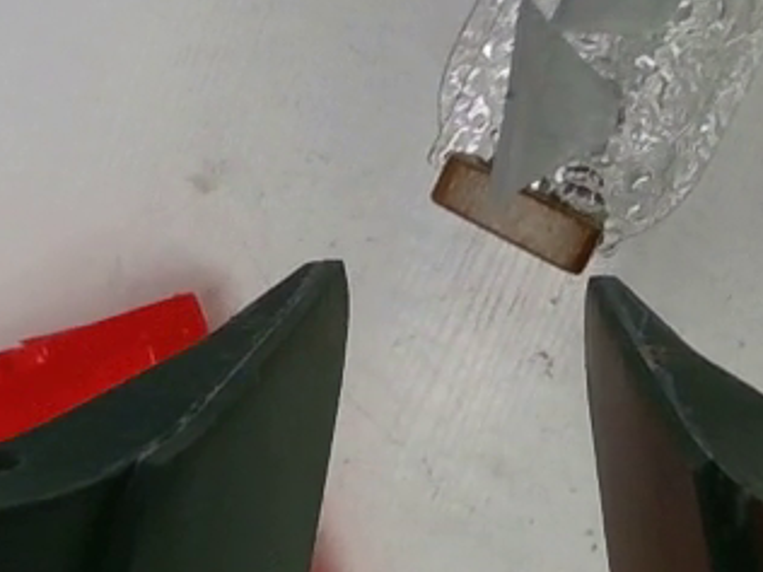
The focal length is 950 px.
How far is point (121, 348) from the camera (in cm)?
38.0
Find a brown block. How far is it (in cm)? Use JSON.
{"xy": [532, 220], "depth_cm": 32.3}
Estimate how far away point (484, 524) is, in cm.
41.5
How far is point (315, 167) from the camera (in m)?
0.424
